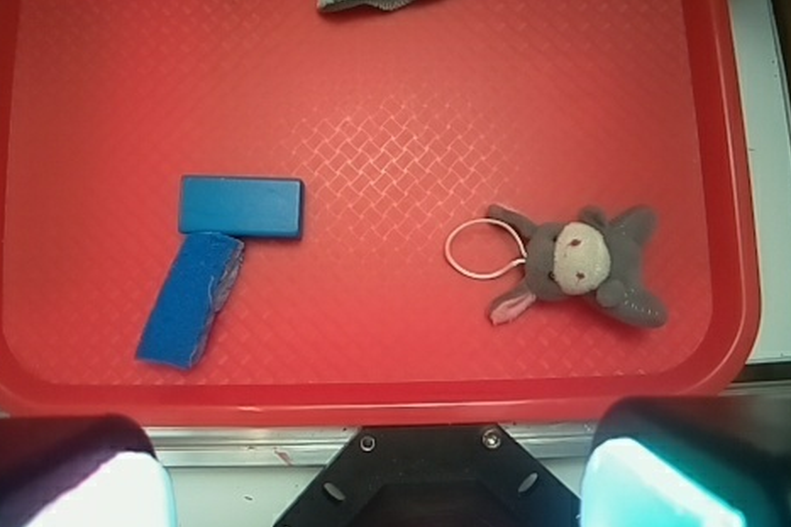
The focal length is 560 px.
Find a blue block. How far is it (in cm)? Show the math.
Location: (243, 207)
Edges: (180, 207), (302, 207)
Size in pixels = 302 - 180 = 122 px
Actual size: about 6.5 cm
Distance = focal length * actual size / size in pixels = 560 * 6.5 / 122 = 29.8 cm
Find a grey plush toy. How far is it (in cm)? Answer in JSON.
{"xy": [583, 263], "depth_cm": 26.8}
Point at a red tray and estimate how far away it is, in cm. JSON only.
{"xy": [26, 143], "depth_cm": 30.9}
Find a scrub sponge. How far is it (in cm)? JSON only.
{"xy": [192, 299], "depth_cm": 28.2}
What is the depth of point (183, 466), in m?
0.299
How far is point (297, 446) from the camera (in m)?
0.296
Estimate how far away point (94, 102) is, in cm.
31.0
